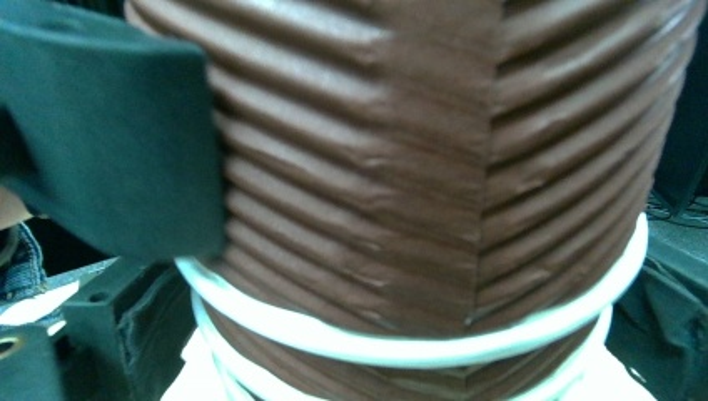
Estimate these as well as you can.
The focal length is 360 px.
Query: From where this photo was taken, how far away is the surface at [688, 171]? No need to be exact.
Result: I'd estimate 4 feet.
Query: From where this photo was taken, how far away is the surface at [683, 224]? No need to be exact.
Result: I'd estimate 5 feet.
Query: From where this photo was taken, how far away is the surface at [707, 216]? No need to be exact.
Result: I'd estimate 5 feet.
